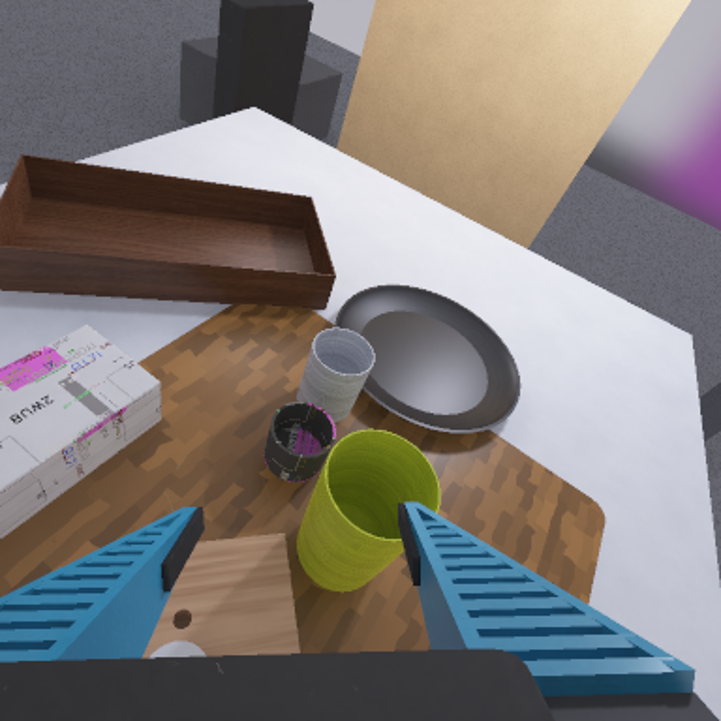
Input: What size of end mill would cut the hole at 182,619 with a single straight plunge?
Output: 1.2 cm
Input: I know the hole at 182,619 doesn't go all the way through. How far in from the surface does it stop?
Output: 1.2 cm
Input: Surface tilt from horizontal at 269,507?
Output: 0°
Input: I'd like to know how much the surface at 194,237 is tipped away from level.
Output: 0°
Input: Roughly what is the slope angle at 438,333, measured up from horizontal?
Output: 0°
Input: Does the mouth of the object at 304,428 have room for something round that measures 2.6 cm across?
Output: yes
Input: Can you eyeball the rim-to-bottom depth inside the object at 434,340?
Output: 1.5 cm
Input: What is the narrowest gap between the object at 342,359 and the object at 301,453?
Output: 1.6 cm
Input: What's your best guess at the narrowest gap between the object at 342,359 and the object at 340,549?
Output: 7.8 cm
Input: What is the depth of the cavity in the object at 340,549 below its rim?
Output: 10.5 cm
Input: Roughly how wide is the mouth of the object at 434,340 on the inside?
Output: 22.1 cm
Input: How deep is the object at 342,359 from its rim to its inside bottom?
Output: 7.0 cm
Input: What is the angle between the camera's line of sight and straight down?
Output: 46°
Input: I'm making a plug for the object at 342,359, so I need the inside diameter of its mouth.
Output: 5.5 cm
